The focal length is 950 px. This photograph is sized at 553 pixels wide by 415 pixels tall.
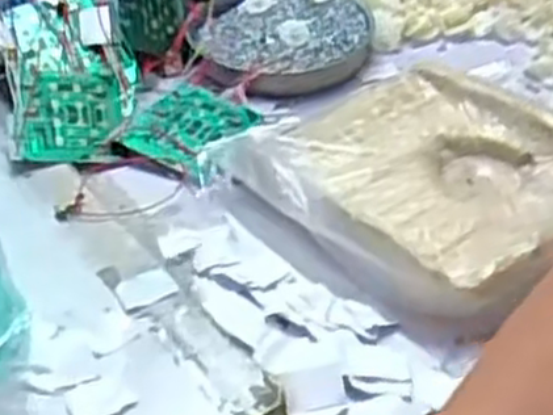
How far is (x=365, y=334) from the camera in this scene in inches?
18.97

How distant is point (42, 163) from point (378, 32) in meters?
0.269

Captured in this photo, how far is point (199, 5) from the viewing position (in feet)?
2.356

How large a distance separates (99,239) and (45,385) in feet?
0.347

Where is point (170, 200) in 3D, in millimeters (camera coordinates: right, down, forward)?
(-62, -4, 561)

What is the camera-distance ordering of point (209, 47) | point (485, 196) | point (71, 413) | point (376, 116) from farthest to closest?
point (209, 47) → point (376, 116) → point (485, 196) → point (71, 413)

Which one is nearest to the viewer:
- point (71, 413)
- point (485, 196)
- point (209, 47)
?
point (71, 413)

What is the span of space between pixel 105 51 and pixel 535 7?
32.6cm

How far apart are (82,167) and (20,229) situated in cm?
7.1

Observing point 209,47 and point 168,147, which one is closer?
point 168,147

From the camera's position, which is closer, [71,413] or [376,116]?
[71,413]

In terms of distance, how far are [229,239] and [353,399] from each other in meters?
0.128

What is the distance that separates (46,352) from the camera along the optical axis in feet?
1.518

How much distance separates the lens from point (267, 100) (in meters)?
0.656

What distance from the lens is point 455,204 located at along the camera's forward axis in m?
0.526

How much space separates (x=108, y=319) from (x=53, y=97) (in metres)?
0.196

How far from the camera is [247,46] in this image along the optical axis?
2.325 ft

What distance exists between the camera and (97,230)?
539 millimetres

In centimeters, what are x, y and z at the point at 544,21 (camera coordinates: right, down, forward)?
(20.2, -14.0, 71.0)

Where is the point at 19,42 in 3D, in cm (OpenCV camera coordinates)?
(-17.3, -11.1, 63.7)

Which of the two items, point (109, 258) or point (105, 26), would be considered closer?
point (109, 258)

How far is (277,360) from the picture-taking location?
45.9 centimetres

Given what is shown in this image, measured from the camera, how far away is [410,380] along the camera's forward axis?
0.456 meters
